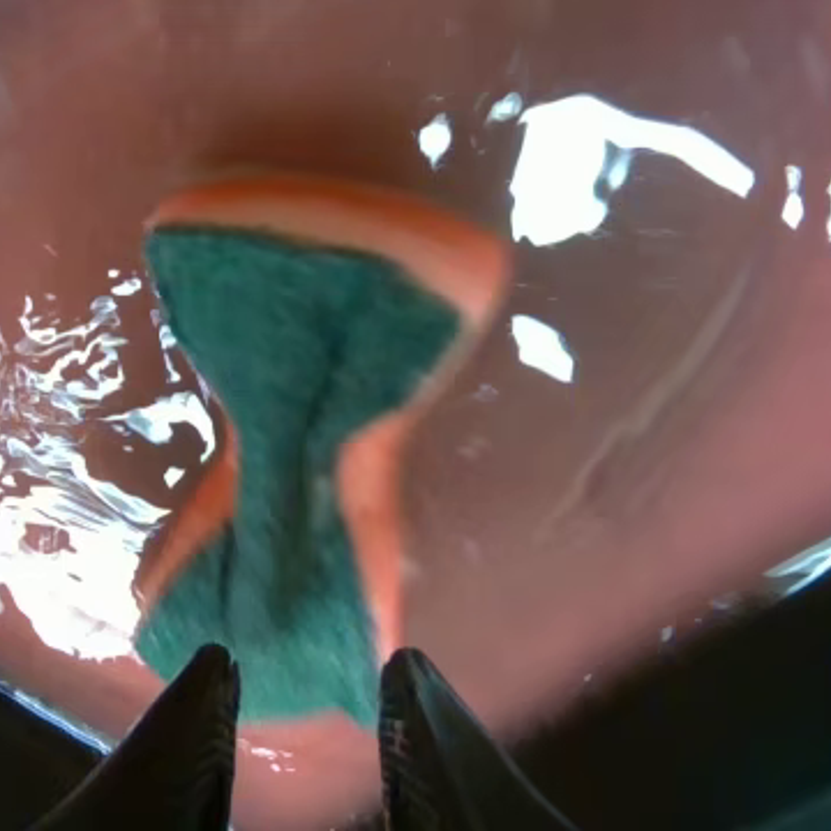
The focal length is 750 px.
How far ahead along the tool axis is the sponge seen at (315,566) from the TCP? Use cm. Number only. 2.4
